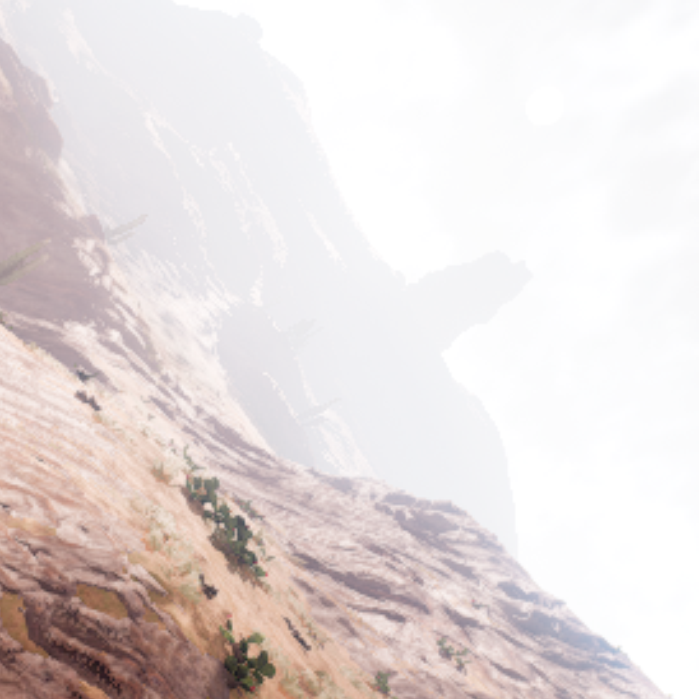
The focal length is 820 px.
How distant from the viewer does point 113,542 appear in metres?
7.59

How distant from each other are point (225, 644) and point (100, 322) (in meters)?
47.4

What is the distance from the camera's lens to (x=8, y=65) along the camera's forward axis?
6280 centimetres

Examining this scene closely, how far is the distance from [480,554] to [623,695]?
1636cm

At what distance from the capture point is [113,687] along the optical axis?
6.12 metres

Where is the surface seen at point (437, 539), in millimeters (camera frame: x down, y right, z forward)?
(12293, 5283, 52077)

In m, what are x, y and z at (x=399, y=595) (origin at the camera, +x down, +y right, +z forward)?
(9.11, 1.67, 29.60)

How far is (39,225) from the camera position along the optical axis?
55708 millimetres

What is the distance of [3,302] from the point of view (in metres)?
46.8

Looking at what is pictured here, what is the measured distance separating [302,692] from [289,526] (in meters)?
23.9

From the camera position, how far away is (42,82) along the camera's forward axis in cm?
6684

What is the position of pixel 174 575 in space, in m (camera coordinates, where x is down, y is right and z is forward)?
(2.38, -1.86, 8.19)

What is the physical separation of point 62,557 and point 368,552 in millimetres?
26829

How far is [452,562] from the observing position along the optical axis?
4842 cm

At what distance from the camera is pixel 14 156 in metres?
58.1

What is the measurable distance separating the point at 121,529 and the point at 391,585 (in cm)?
2337

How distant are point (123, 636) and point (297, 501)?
40329 millimetres

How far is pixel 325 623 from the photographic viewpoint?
20.7m
